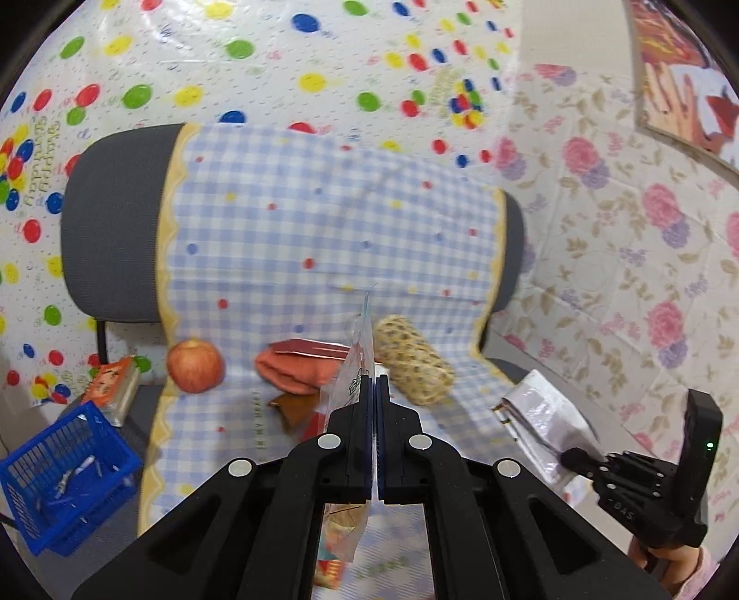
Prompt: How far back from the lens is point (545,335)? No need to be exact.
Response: About 67 centimetres

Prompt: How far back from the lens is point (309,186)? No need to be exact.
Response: About 34 centimetres

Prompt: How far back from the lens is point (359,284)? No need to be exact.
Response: About 42 centimetres

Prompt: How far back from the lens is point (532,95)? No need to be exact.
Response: About 55 centimetres

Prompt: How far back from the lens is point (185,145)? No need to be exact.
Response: About 26 centimetres

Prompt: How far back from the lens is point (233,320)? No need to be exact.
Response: About 36 centimetres

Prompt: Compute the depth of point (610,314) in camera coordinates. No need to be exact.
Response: About 51 centimetres

